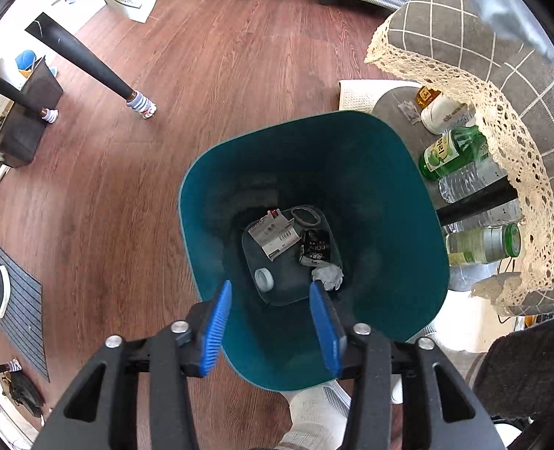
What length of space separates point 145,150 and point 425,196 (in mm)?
579

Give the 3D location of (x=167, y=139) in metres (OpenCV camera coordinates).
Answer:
(-0.268, -0.214, 0.486)

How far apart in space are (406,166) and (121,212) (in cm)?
56.0

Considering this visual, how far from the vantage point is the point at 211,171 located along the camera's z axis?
0.671 ft

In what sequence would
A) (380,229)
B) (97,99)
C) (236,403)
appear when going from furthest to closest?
(97,99)
(236,403)
(380,229)

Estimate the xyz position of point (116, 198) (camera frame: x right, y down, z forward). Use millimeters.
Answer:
(-392, -65, 452)

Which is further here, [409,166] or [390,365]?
[409,166]

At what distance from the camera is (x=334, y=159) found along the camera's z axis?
288mm

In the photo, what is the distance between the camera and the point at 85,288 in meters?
0.41

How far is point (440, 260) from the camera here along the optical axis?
18.2cm

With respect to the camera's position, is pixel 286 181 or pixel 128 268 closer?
pixel 286 181

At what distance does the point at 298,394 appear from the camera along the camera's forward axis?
344 millimetres

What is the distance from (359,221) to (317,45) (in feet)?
2.11

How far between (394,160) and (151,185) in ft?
1.59

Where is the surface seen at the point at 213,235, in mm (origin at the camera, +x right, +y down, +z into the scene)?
(-75, 12, 263)

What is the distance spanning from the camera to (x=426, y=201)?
0.621ft

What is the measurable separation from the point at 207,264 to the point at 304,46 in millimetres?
742

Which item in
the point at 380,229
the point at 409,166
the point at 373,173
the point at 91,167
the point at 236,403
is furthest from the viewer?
the point at 91,167

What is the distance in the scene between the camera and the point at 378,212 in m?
0.29

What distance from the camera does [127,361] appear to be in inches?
2.21

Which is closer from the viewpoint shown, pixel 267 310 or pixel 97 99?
pixel 267 310

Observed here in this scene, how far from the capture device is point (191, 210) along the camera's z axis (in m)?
0.19

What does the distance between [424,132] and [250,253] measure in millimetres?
456
